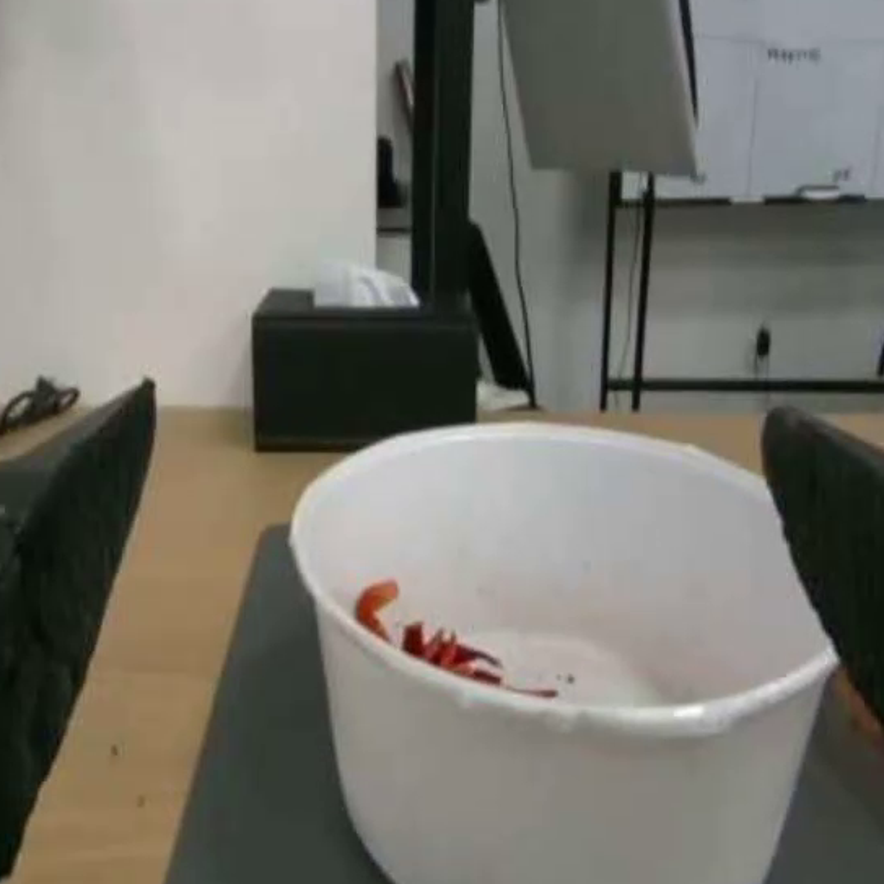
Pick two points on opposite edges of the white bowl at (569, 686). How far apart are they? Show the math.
True size ≈ 16.4 cm
Edges: (328, 686), (821, 686)
Size in the image = 821 - 328 = 493 px
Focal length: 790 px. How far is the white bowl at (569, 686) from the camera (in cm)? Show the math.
Depth = focal length × true size / size in the image = 790 × 16.4 / 493 = 26.3 cm
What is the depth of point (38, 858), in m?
0.319
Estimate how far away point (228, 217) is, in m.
0.795
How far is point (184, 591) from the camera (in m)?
0.504
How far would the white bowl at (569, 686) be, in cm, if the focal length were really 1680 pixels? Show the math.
Depth = focal length × true size / size in the image = 1680 × 16.4 / 493 = 55.9 cm
